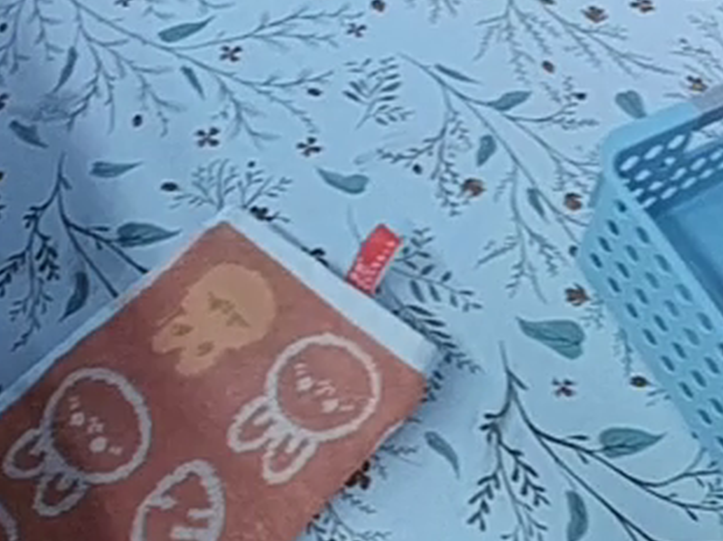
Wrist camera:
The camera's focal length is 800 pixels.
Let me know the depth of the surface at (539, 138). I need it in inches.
16.7

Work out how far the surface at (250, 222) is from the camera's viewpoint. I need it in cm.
37.1

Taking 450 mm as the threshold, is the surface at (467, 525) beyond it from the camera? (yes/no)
no

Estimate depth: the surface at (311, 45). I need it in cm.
45.0

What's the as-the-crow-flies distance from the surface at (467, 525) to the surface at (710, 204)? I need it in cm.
21.9

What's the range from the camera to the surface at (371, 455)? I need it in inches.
12.4

